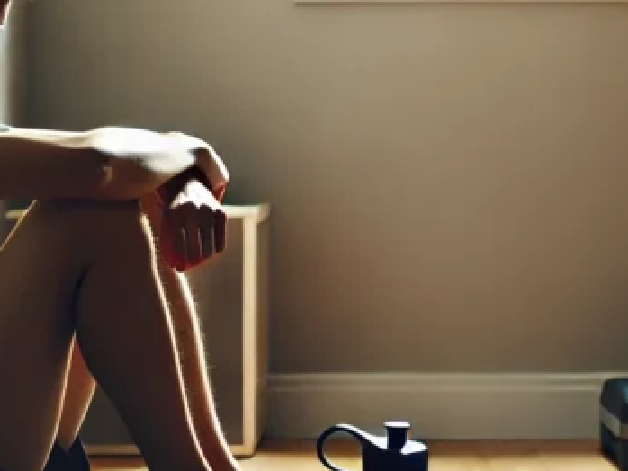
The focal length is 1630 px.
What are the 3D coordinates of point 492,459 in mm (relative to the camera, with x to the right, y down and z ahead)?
(361, 454, 3272)

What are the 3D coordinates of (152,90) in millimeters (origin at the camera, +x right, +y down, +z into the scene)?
(-353, -317, 3599)

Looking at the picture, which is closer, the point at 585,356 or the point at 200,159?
the point at 200,159

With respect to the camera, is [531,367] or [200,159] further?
[531,367]

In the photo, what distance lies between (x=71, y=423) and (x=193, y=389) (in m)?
0.17

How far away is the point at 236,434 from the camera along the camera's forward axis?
10.6 feet

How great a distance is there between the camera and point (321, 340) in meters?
3.60

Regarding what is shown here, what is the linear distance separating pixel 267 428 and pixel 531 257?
70 centimetres

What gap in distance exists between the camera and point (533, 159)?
3.57 m

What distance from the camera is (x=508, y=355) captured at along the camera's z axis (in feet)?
11.7

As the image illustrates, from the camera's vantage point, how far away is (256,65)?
3.59 meters

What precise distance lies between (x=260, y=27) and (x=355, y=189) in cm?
41

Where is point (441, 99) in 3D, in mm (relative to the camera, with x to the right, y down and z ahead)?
(282, -299, 3574)

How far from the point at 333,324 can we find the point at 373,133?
0.43 meters

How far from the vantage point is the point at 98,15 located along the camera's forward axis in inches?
142

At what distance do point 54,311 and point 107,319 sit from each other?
0.06 metres

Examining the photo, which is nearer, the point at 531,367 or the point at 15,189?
the point at 15,189

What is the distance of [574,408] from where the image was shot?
3.56 m

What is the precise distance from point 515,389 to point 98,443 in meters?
0.92

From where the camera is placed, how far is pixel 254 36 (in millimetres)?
3590

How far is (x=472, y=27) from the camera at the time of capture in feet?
11.7
